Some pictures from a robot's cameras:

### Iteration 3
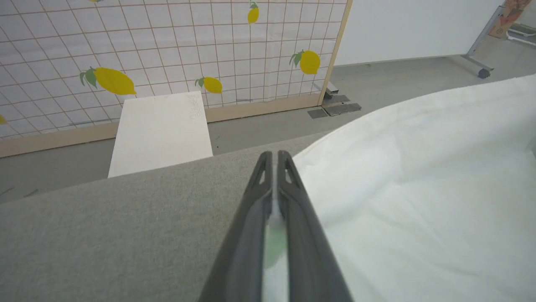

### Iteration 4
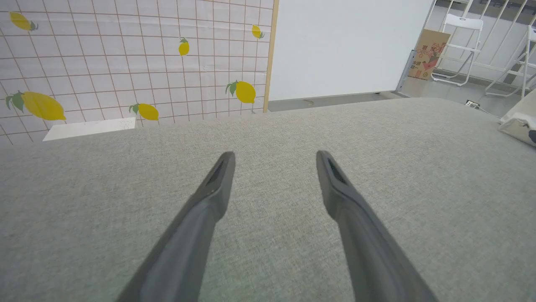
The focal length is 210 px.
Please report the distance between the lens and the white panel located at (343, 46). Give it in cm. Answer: 108.0 cm or so.
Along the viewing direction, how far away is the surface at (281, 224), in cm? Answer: 13.2 cm, roughly.
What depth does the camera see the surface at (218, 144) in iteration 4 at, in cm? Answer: Roughly 21.2 cm.
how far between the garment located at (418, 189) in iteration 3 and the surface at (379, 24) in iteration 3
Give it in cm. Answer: The distance is about 95.3 cm.
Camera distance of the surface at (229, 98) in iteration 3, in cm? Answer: Close to 71.5 cm.
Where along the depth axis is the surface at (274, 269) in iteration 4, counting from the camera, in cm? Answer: Roughly 10.8 cm.
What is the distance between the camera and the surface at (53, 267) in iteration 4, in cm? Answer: Its depth is about 9.8 cm.
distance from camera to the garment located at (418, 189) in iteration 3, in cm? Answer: It's roughly 19.7 cm from the lens.
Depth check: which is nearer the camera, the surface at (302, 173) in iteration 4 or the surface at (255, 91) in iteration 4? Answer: Looks like the surface at (302, 173) in iteration 4.
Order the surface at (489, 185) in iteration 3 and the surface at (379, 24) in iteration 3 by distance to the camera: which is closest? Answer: Going with the surface at (489, 185) in iteration 3.
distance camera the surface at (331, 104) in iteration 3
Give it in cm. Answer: I'd say 90.4 cm.
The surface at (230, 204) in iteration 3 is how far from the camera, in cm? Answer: Roughly 17.9 cm.
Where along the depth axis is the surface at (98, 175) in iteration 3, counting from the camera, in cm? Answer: Its depth is about 59.1 cm.
